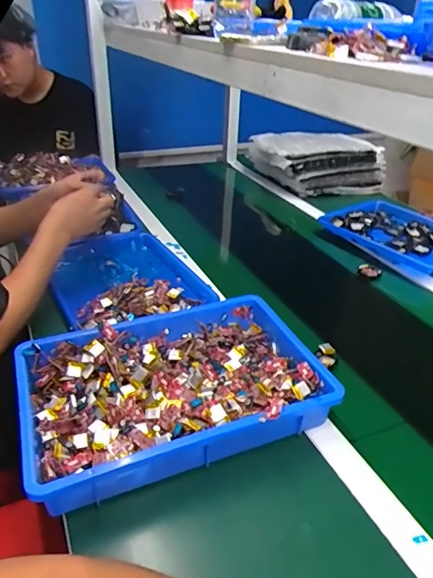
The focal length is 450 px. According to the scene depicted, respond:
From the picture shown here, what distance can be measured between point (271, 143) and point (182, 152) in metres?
0.746

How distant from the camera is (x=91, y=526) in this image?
1.585 ft

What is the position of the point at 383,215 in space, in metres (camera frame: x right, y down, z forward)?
(0.412, -0.181, 1.118)

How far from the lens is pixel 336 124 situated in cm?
157.5

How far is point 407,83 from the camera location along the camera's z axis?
43.8 cm

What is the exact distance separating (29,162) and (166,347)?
0.851 meters

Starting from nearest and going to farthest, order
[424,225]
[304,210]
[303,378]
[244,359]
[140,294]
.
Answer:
[303,378] → [244,359] → [140,294] → [424,225] → [304,210]

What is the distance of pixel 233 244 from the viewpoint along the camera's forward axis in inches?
63.85

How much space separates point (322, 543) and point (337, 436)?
0.128 m

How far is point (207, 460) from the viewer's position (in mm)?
518

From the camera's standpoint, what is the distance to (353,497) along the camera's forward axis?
495 mm

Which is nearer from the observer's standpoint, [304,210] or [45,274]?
[45,274]

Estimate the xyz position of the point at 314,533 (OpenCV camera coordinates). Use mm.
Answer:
(106, 265, 491)

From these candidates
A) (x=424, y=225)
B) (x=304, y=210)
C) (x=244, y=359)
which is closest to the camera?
(x=244, y=359)

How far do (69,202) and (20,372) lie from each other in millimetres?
319

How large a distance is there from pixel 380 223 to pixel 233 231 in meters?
0.660

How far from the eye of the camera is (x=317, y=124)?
5.134ft

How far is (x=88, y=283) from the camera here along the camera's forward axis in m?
0.915

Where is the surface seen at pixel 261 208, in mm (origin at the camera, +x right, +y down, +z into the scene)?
(148, -268, 1502)

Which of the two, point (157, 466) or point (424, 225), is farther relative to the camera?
point (424, 225)

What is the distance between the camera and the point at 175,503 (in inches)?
19.92

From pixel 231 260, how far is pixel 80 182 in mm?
848

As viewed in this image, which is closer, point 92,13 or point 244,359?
point 244,359
